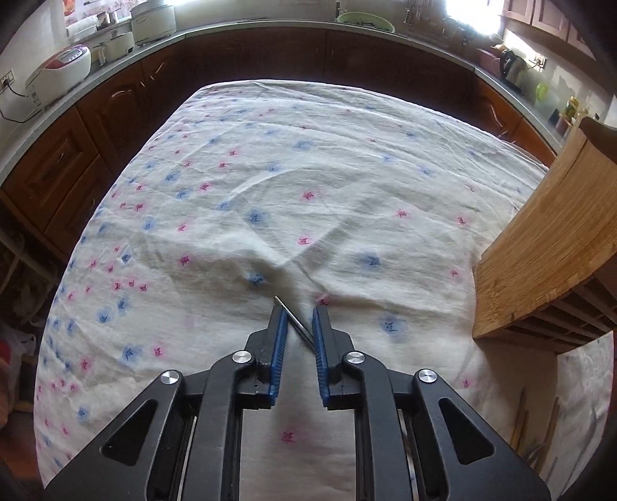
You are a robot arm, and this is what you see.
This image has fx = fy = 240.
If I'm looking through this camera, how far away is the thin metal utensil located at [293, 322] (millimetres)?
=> 124 millimetres
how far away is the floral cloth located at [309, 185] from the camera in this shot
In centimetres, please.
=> 17.4 centimetres
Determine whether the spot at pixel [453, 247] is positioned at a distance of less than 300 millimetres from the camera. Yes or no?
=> yes
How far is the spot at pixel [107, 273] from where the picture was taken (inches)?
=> 5.3 inches
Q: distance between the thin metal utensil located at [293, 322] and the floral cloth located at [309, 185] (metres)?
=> 0.102 metres
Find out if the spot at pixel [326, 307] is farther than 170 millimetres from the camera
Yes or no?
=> no
